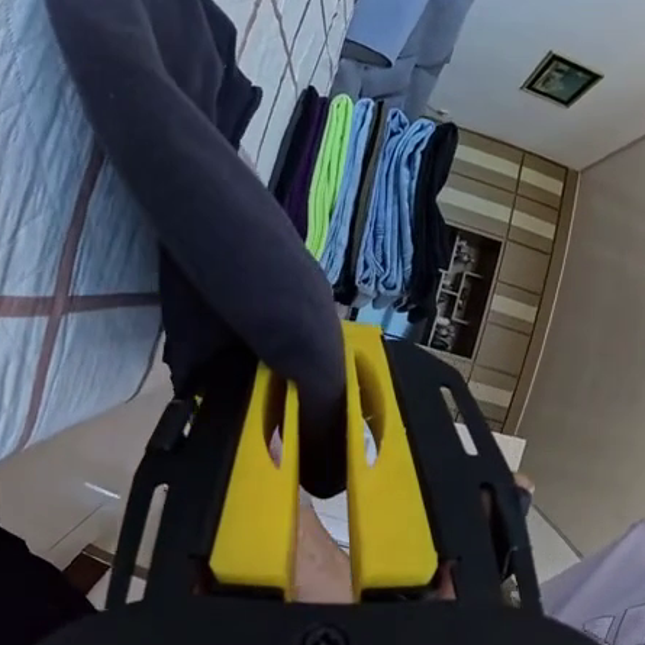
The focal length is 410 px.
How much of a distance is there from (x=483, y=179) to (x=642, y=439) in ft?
7.841

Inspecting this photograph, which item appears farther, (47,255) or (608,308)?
(608,308)

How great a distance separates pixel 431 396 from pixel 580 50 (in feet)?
8.718

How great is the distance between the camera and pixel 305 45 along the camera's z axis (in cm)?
52.9

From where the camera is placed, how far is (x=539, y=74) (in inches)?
83.88

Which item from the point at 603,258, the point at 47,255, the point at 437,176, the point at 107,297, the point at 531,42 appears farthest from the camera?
the point at 603,258

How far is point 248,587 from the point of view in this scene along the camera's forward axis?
2.34 inches

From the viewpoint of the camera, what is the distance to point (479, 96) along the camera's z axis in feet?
8.750

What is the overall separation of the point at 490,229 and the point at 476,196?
0.310m

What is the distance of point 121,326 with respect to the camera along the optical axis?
0.932 ft

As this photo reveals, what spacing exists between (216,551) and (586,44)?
2.674 meters

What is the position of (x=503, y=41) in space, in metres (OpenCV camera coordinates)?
(1.078, -1.656, 1.945)

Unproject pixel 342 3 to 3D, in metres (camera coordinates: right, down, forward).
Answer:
(0.046, -0.635, 0.670)

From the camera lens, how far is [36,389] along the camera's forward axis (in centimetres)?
20.2

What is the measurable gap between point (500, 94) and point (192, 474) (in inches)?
128.48

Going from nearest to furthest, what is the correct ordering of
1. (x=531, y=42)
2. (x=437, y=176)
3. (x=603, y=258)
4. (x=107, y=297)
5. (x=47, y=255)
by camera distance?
(x=47, y=255)
(x=107, y=297)
(x=437, y=176)
(x=531, y=42)
(x=603, y=258)

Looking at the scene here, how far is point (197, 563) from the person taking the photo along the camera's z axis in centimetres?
6.0

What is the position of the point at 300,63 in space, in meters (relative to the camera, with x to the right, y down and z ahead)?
(-0.029, -0.386, 0.538)

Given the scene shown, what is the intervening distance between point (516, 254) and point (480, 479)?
3.675 metres

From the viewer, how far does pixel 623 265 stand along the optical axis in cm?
239.8

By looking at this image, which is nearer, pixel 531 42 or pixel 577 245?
pixel 531 42

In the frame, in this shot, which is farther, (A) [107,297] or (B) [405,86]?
(B) [405,86]

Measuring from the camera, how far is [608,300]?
252.5 cm
